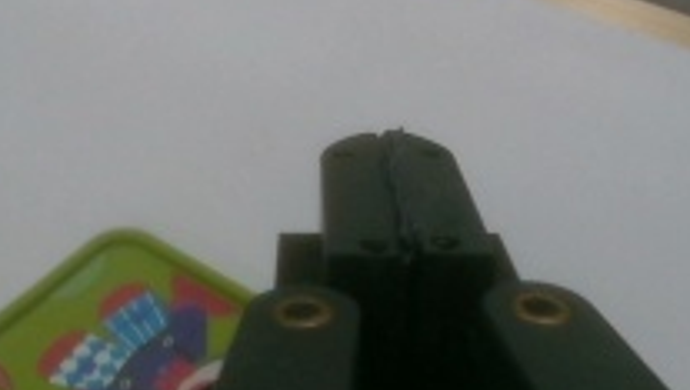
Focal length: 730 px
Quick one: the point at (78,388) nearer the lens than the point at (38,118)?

yes

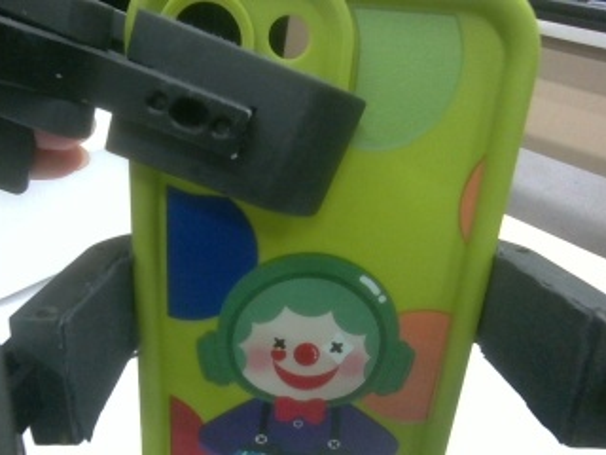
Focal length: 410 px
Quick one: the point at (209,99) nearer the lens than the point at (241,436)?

yes

